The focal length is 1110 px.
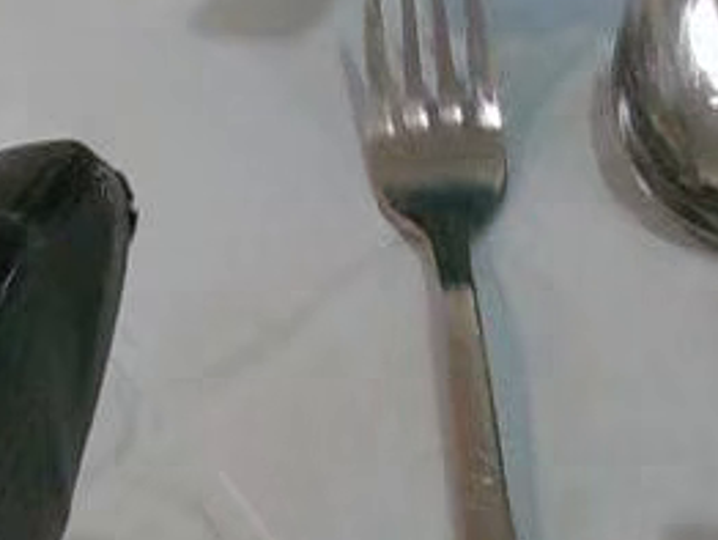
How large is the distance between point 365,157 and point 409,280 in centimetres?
2.6

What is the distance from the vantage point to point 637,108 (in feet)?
0.572

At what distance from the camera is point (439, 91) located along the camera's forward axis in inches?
7.36

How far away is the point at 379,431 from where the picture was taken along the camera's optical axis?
150 mm

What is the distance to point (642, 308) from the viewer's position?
0.159 metres

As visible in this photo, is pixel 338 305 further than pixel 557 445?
Yes

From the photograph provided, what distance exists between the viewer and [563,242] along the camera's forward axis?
0.171m

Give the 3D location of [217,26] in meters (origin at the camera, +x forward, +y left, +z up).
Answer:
(0.233, 0.030, 0.052)

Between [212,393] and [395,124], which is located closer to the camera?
[212,393]

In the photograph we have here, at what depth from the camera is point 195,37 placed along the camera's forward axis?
0.231 m

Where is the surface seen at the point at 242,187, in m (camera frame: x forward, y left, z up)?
(0.191, 0.020, 0.014)

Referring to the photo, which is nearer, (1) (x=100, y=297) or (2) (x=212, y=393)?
(1) (x=100, y=297)

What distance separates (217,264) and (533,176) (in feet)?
0.176

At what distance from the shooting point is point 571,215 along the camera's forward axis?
175 mm

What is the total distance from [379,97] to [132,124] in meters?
0.051

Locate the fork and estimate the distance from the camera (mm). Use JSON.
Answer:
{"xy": [459, 324], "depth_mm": 159}

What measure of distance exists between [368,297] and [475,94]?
42mm

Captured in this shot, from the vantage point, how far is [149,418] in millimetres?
158
